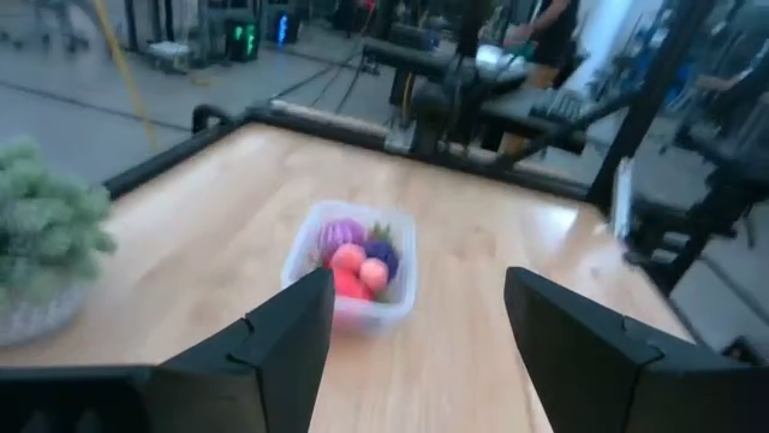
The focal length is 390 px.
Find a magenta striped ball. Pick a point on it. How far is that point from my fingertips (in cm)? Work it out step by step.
Where the fingertips would meet: at (423, 287), depth ≈ 11.0 cm
Magenta striped ball: at (343, 232), depth ≈ 42.6 cm
Forward = object depth - fingertip depth = 42.6 - 11.0 = 31.6 cm
Right of the fingertips ≈ -5.9 cm
Down from the fingertips ≈ -0.5 cm
Straight-line distance = √(forward² + right² + down²) = √(31.6² + (-5.9)² + (-0.5)²) = 32.1 cm
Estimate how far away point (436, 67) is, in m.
1.100
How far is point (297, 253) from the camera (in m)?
0.374
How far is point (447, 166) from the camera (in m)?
0.777
